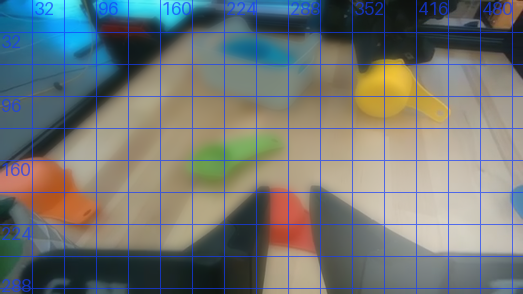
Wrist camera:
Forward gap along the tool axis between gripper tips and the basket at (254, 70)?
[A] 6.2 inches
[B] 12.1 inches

B

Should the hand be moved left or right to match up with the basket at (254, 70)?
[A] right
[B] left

B

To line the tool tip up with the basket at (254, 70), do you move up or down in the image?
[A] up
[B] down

A

